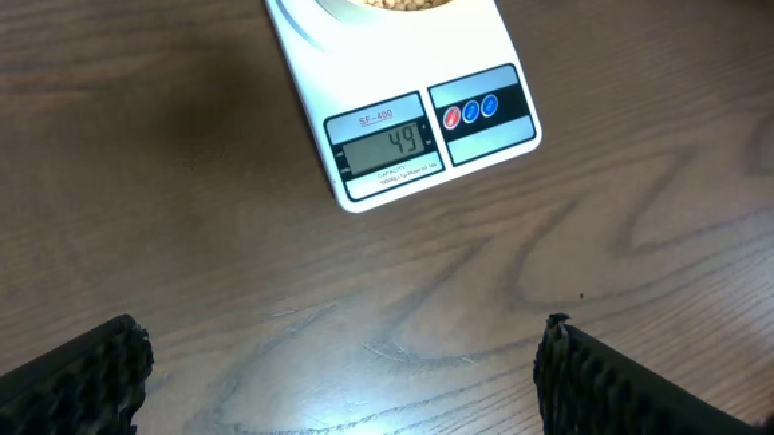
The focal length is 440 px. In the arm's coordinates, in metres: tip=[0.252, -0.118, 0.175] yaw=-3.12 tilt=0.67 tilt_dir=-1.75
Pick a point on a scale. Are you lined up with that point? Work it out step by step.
Scale: pixel (320, 66)
Going straight down, the gripper lands at: (300, 304)
Error right in the image ≈ 0.006 m
Error up in the image ≈ 0.147 m
Image right, in the arm's axes = (cos(yaw), sin(yaw)) = (cos(-3.12), sin(-3.12)) = (-1.000, -0.022)
Image up, in the arm's axes = (-sin(yaw), cos(yaw)) = (0.022, -1.000)
Move = error right * image right + error up * image up = 0.006 * (-1.000, -0.022) + 0.147 * (0.022, -1.000) = (-0.003, -0.147) m
Target = tip + move = (0.252, -0.118) + (-0.003, -0.147) = (0.249, -0.265) m
Distance to move = sqrt((-0.003)^2 + (-0.147)^2) = 0.147 m
Lined up (within 0.02 m)? 0.147 >= 0.02, so no
